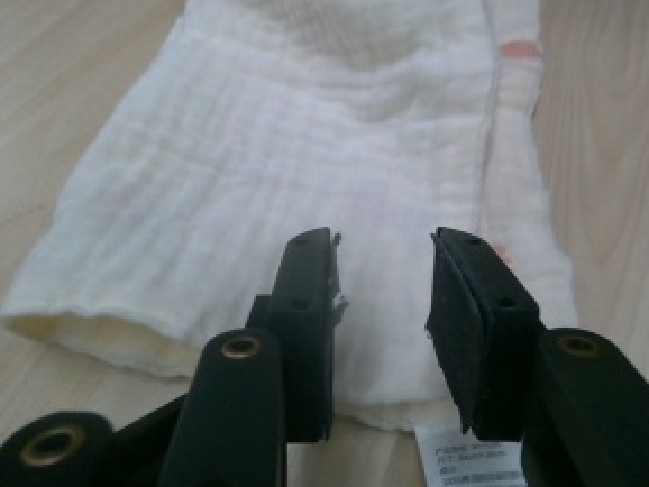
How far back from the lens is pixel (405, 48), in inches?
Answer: 7.2 in.
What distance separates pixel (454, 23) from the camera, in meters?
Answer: 0.184 m.
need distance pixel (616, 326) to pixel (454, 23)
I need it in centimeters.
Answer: 12.3 cm.
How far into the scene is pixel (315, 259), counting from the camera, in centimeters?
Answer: 8.8 cm.
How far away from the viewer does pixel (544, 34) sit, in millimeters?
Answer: 214 mm.
